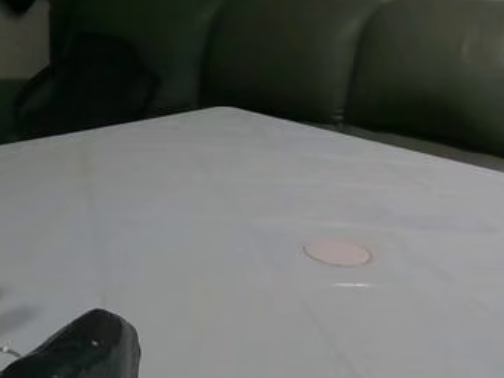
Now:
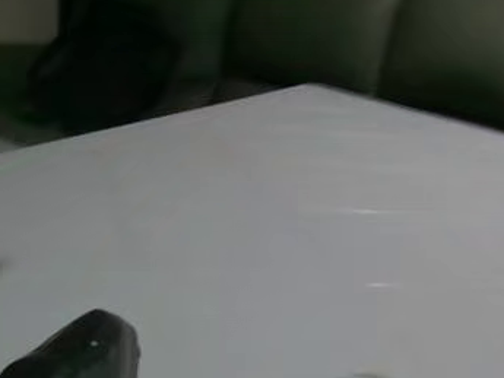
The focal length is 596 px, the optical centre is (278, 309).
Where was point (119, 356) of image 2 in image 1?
on the gripper
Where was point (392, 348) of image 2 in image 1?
hidden
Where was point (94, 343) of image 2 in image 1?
on the gripper
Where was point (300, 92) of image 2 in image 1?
[221, 113]
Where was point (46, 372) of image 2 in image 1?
on the gripper
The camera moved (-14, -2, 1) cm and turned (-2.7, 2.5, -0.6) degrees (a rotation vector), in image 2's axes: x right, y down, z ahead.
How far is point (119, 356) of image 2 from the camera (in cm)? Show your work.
In image 1: it moves with the camera, so can't triangulate
Depth by eye ≈ 9.1 cm
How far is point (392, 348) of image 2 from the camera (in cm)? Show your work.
In image 1: hidden, so can't triangulate
Depth by eye ≈ 27.7 cm
